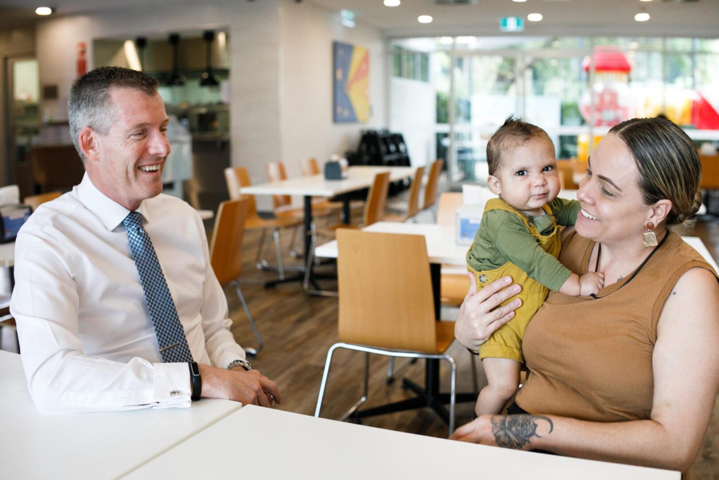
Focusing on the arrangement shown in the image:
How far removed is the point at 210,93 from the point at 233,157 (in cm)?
195

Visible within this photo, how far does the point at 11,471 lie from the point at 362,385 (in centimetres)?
255

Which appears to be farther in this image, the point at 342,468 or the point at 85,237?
the point at 85,237

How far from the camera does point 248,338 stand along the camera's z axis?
422 centimetres

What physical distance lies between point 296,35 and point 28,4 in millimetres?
3987

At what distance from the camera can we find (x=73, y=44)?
420 inches

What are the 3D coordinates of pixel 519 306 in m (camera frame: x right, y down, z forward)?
(0.40, 0.16, 1.63)

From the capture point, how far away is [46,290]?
55.4 inches

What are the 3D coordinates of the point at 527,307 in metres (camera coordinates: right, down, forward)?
(0.42, 0.17, 1.63)

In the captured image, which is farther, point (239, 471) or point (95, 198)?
point (95, 198)

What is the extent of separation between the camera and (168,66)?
11.5 m

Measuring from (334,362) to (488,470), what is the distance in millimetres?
2872

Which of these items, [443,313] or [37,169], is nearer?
[443,313]

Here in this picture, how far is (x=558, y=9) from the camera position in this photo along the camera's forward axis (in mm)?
10375

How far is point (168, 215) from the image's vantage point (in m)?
1.84

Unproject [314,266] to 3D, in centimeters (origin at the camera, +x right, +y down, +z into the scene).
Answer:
(-42, 25, 613)

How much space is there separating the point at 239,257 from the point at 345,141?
8.20 metres

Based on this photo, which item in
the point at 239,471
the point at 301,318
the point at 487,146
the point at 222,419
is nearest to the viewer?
the point at 239,471

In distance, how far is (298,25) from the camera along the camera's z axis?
9883mm

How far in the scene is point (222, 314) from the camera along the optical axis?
78.9 inches

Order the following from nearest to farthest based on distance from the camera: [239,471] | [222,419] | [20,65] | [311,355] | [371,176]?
[239,471] → [222,419] → [311,355] → [371,176] → [20,65]

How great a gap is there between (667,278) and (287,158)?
8.75m

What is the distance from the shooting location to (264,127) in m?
9.62
